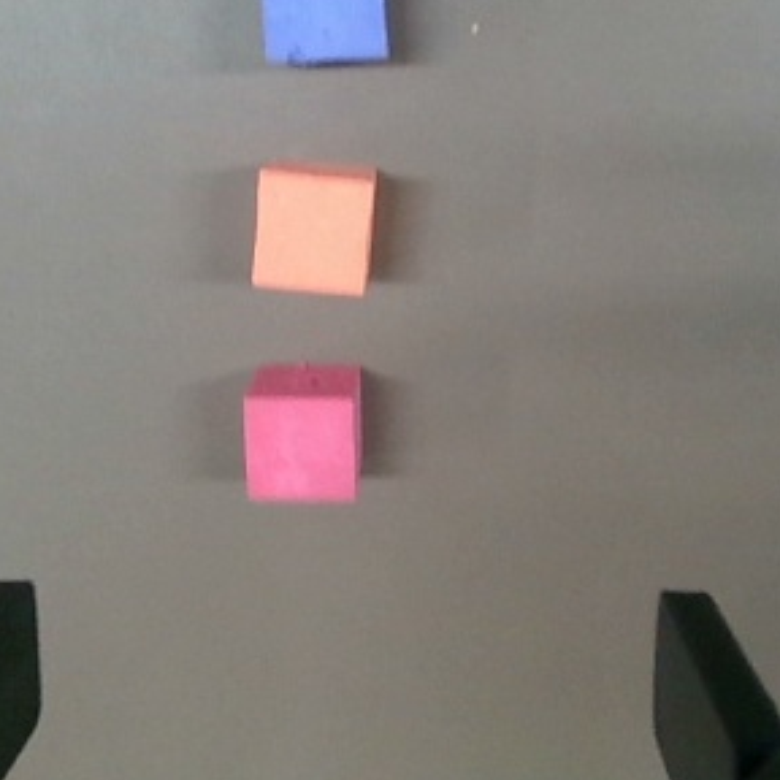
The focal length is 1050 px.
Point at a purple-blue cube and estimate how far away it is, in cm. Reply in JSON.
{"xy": [326, 4], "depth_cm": 52.9}
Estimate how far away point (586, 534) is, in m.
0.640
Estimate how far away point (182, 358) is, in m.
0.622
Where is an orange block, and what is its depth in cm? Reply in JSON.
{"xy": [318, 231], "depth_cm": 55.7}
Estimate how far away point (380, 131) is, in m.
0.597
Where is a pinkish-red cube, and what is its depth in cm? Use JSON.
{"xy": [304, 434], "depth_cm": 57.0}
